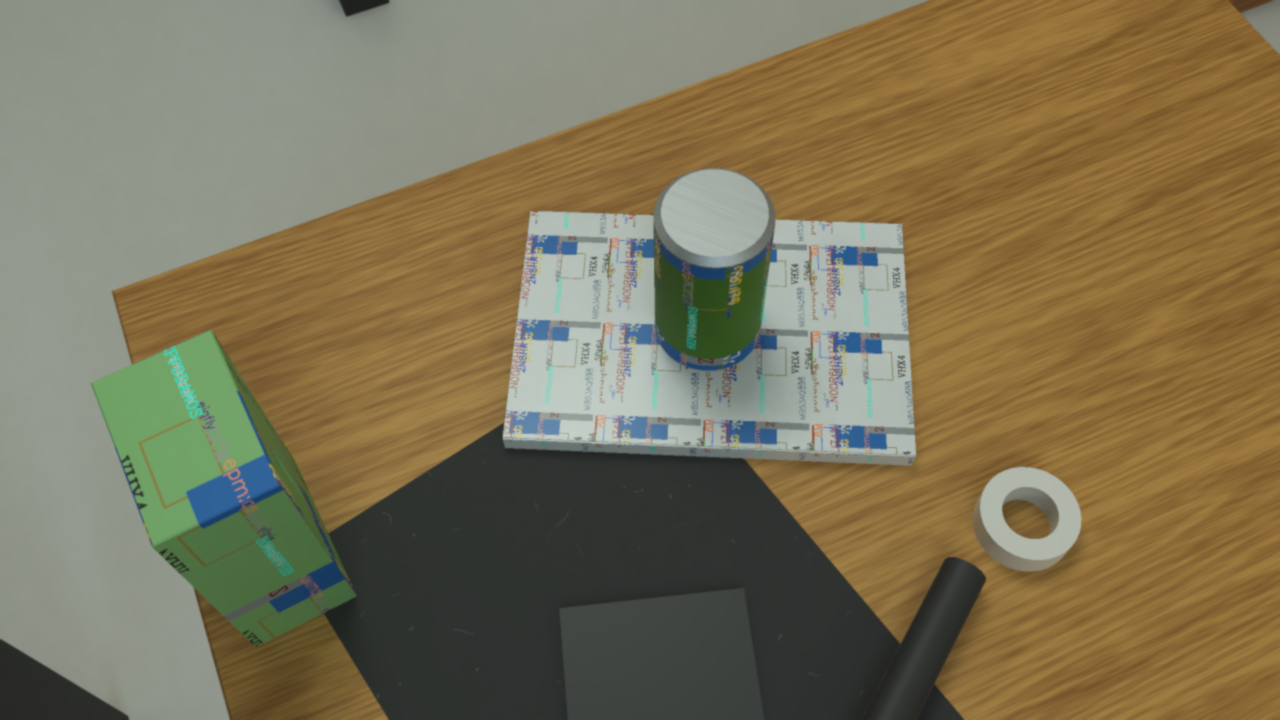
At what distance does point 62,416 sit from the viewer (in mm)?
1592

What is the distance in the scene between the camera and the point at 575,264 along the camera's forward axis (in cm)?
78.3

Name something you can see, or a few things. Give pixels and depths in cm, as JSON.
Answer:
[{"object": "can", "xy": [711, 267], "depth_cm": 63.9}, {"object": "book", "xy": [752, 408], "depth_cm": 73.0}]

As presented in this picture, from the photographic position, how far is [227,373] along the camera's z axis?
57.9cm

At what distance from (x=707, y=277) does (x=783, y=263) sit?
0.478ft

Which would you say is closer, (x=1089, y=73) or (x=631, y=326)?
(x=631, y=326)

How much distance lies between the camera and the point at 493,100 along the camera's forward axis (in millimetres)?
1846

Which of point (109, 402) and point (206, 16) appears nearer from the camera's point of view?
point (109, 402)

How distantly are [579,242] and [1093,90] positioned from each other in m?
0.389

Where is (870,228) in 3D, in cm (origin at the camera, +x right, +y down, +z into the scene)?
(15.1, -8.6, 79.3)

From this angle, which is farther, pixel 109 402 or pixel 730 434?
pixel 730 434

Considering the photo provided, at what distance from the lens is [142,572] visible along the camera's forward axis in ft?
4.872

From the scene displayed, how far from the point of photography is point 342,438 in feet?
2.425

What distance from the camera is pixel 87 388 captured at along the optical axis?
1.612 metres

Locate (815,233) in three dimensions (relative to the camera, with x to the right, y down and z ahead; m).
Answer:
(0.115, -0.083, 0.792)

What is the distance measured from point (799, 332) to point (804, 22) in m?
1.280

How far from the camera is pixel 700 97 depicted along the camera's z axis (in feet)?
2.845

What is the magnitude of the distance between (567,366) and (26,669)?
2.441 feet
